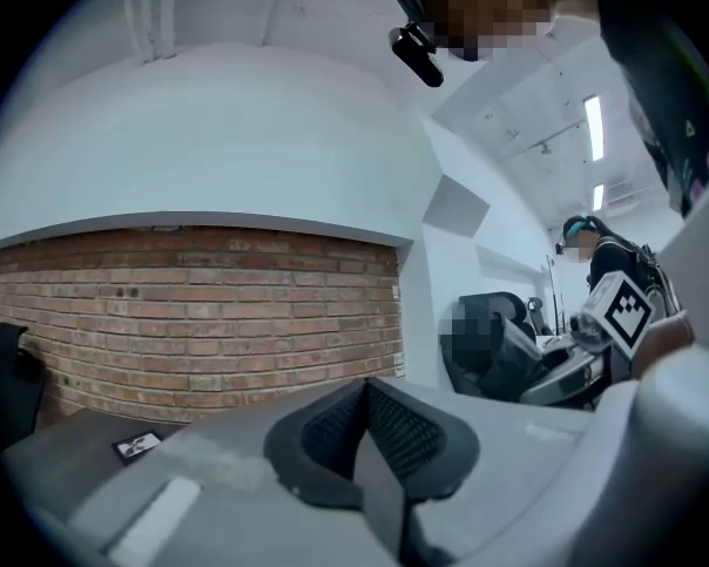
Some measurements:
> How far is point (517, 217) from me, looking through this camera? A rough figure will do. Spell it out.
Fifty-seven inches.
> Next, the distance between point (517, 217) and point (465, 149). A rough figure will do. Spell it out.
Fifty-three inches.
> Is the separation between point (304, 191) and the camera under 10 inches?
No.
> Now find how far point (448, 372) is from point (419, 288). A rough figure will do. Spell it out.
Thirteen inches.
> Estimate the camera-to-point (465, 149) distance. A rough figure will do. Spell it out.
Thirty inches.
